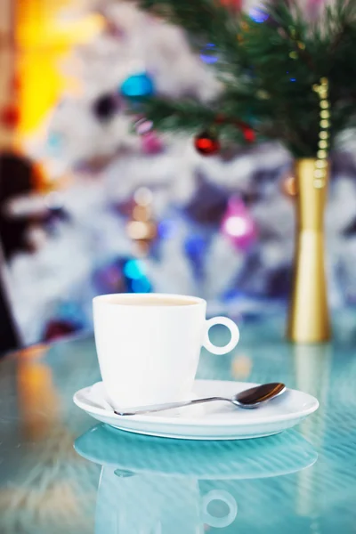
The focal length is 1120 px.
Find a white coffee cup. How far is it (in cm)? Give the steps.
Location: (153, 345)
Endpoints: (100, 361), (231, 320)
Size in the image = √((231 − 100)² + (361 − 320)²) = 137 px
Real size ≈ 9.3 cm
Depth = focal length × real size / size in the image = 1120 × 9.3 / 137 = 76.0 cm
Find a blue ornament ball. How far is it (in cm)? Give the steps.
Location: (138, 86)
Endpoints: (121, 91), (153, 83)
Size in the image = √((153 − 121)² + (91 − 83)²) = 33 px
Real size ≈ 6.1 cm
Depth = focal length × real size / size in the image = 1120 × 6.1 / 33 = 207.0 cm
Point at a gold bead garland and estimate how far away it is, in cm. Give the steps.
Location: (322, 133)
Endpoints: (320, 188), (324, 77)
Size in the image = √((324 − 320)² + (188 − 77)²) = 111 px
Real size ≈ 11.1 cm
Depth = focal length × real size / size in the image = 1120 × 11.1 / 111 = 112.0 cm
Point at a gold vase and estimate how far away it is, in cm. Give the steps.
Location: (310, 260)
Endpoints: (308, 342), (310, 158)
Size in the image = √((310 − 308)² + (342 − 158)²) = 184 px
Real size ≈ 18.6 cm
Depth = focal length × real size / size in the image = 1120 × 18.6 / 184 = 113.2 cm
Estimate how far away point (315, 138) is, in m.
1.134
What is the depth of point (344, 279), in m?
2.057
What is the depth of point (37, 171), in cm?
235.0
